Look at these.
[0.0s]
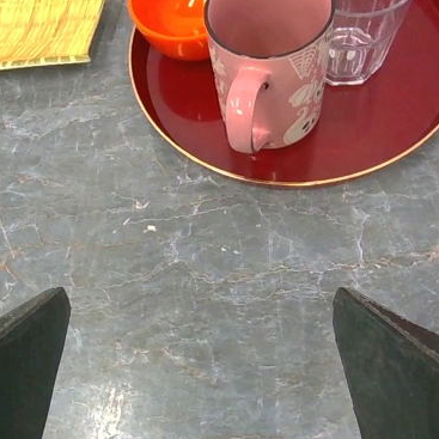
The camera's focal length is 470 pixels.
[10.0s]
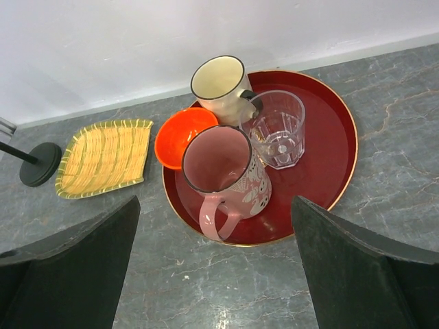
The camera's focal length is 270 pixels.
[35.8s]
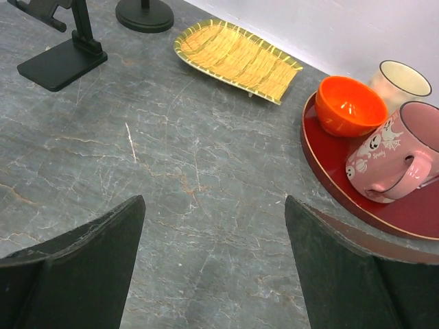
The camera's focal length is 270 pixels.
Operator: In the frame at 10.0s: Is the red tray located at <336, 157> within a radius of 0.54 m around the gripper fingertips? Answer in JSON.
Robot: {"estimate": true}
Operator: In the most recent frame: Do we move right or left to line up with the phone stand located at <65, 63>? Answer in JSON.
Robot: {"estimate": "left"}
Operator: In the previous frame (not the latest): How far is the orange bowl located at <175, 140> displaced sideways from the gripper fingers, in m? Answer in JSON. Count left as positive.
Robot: {"left_m": 0.068}
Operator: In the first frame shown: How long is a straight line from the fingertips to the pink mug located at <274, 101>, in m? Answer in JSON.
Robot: {"estimate_m": 0.221}
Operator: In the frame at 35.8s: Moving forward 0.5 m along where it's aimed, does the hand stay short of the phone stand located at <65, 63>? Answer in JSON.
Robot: {"estimate": false}
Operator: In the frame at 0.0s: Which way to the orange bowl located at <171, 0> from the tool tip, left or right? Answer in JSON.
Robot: {"estimate": "left"}
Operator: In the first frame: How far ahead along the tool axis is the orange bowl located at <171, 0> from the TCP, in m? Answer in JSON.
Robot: {"estimate_m": 0.365}
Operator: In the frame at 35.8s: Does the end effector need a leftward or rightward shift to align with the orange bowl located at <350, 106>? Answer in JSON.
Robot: {"estimate": "right"}
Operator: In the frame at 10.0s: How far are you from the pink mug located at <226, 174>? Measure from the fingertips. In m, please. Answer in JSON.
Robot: {"estimate_m": 0.246}
